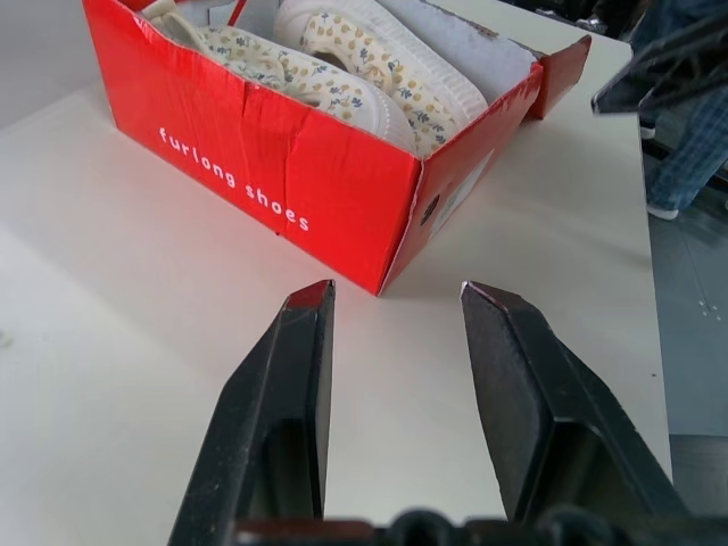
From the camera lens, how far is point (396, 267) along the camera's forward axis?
223mm

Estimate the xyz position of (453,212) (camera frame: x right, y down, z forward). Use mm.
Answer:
(54, -38, 276)

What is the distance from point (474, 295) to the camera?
93 mm

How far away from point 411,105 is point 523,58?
0.077 meters

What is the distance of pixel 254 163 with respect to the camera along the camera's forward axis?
8.69 inches

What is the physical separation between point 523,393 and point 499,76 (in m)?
0.271

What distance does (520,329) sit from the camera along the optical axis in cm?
7.3

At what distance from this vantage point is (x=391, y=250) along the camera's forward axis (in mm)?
205

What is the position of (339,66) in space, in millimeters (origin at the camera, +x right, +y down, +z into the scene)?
(-16, -135, 290)

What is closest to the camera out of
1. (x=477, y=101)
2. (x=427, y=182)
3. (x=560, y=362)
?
(x=560, y=362)

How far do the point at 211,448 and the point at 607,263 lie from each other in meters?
0.272

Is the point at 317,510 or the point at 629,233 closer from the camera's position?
the point at 317,510

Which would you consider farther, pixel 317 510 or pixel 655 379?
pixel 655 379

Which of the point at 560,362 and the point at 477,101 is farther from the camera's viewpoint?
the point at 477,101

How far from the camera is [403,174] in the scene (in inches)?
6.92

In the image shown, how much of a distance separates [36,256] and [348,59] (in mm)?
207

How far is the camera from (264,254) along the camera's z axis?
0.230 meters

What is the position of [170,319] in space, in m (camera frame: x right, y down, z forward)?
(-0.085, 0.020, 0.197)

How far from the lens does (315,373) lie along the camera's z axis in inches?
2.58

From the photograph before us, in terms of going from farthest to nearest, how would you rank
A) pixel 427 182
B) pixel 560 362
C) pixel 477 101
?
1. pixel 477 101
2. pixel 427 182
3. pixel 560 362

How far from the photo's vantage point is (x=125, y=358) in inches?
7.10

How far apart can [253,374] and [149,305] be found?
0.502 feet

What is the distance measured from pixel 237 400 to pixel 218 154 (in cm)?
19.4
